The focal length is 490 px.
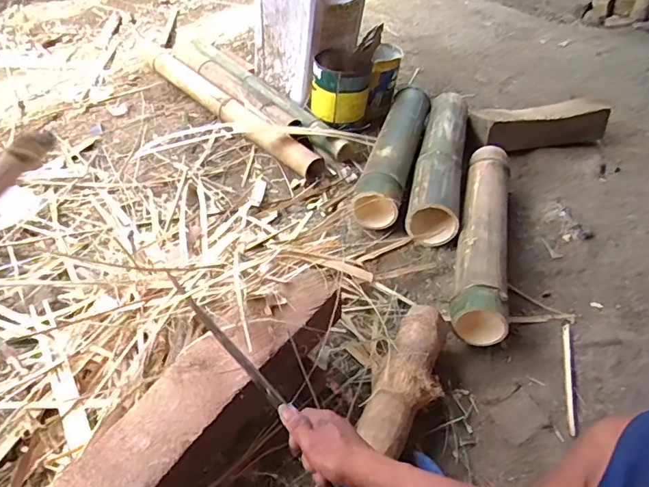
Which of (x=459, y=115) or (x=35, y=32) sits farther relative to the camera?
(x=35, y=32)

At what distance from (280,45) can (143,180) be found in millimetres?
657

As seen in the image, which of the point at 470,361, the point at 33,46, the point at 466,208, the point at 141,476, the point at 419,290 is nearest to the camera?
the point at 141,476

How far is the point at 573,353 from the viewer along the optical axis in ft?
3.42

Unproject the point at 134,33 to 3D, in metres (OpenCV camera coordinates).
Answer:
(-0.799, -0.884, 2.036)

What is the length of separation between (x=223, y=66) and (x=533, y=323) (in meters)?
1.28

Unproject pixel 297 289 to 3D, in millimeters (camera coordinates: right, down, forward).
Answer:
(-43, 75, 793)

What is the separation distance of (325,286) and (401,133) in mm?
703

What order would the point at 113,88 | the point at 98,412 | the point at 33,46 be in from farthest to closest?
the point at 33,46
the point at 113,88
the point at 98,412

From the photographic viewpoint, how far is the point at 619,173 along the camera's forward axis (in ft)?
5.22

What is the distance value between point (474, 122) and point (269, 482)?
1256 mm

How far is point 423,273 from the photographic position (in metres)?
1.14

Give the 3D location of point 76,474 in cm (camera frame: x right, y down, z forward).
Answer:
(-31.8, 29.5, 61.7)

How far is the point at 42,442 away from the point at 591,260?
1.23 metres

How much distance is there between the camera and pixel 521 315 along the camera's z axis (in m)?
1.10

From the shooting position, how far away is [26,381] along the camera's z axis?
805 millimetres

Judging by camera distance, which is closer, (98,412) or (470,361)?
(98,412)

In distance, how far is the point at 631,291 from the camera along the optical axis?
1204 mm

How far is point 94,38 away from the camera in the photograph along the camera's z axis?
1.98 meters

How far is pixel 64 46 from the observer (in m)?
1.91

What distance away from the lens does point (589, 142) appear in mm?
1703

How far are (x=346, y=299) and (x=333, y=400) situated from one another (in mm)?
246

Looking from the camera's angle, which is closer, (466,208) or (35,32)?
(466,208)
